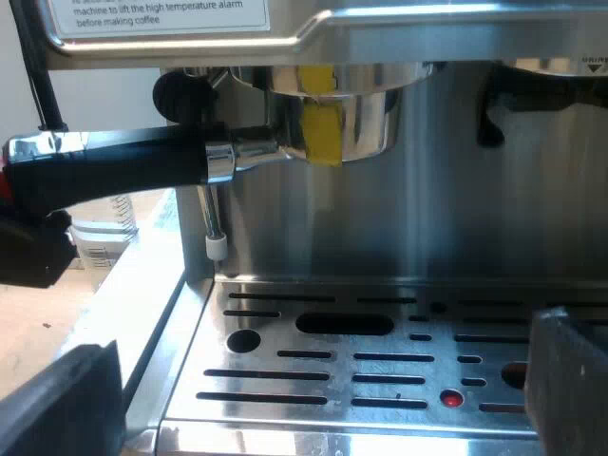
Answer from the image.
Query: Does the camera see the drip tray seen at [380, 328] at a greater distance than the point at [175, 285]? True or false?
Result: false
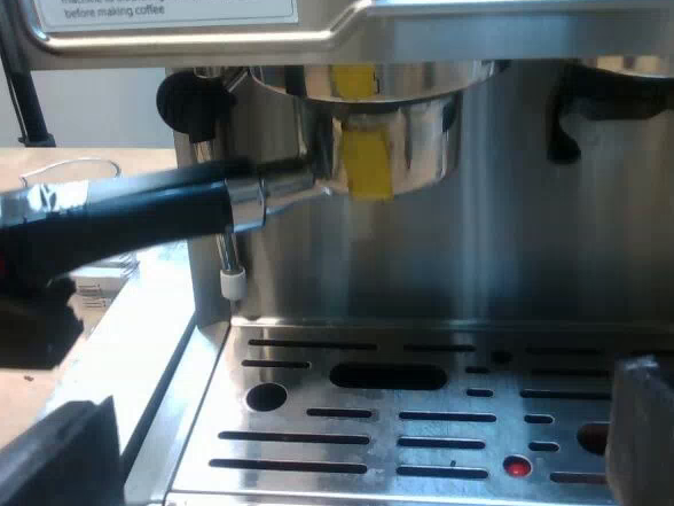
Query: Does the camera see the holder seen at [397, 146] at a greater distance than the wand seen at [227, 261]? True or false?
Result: false
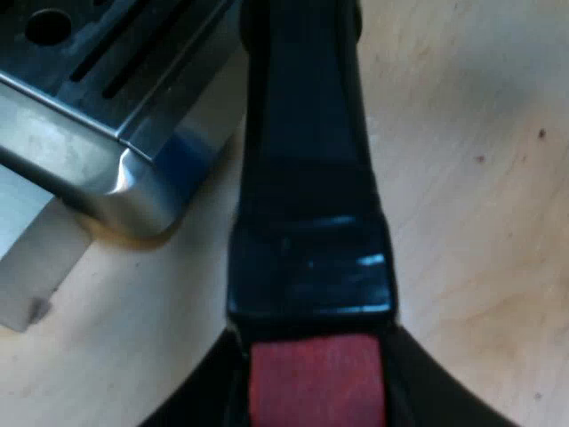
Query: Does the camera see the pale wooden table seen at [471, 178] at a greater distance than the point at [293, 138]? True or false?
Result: true
